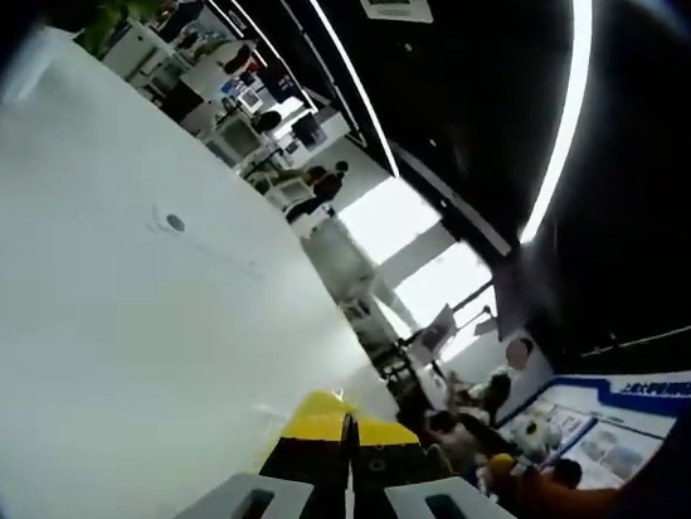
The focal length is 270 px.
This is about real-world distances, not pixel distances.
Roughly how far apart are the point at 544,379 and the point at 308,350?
15.548 ft

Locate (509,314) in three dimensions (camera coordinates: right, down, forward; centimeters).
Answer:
(70.2, 21.8, 97.0)

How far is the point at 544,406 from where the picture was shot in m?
2.48

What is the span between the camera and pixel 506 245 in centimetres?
358.8

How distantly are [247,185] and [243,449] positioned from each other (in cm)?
97.2

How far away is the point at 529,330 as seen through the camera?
380.3 cm

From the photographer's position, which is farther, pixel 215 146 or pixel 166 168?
pixel 215 146

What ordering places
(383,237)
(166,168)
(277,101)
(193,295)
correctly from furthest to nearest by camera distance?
(383,237) > (277,101) > (166,168) > (193,295)

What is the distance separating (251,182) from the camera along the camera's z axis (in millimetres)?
3174

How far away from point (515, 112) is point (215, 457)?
3044mm

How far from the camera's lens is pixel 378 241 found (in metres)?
5.40

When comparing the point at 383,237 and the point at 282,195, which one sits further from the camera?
the point at 383,237

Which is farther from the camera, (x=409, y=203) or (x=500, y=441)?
(x=409, y=203)

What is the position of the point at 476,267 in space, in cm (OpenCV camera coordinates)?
(246.6, 10.9, 460.6)

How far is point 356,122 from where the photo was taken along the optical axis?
17.704 feet

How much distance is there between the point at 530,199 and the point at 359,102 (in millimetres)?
3752

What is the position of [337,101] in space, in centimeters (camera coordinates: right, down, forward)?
(-19.5, -370.9, 543.3)

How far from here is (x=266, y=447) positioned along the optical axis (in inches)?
9.31

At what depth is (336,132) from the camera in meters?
5.96

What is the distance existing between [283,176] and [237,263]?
2.64m

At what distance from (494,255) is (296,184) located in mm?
3520

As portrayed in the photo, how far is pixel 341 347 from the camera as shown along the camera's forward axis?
70.8cm

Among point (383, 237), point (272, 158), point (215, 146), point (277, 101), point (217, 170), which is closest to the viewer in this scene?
point (217, 170)
